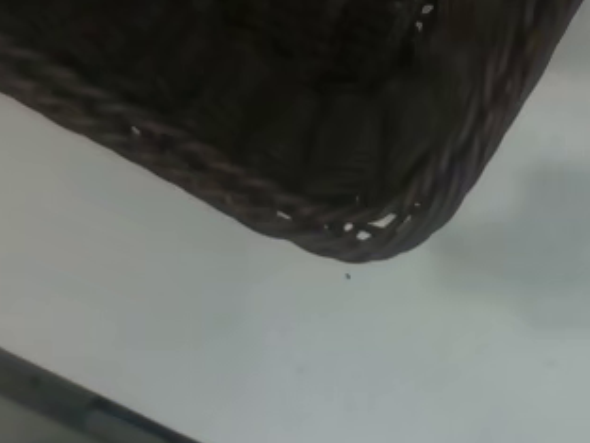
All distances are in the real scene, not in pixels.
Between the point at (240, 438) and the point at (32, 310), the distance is 0.09 meters.
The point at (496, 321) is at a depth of 0.42 meters.
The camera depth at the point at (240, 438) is 0.44 meters.
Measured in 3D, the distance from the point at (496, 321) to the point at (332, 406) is 0.07 meters.
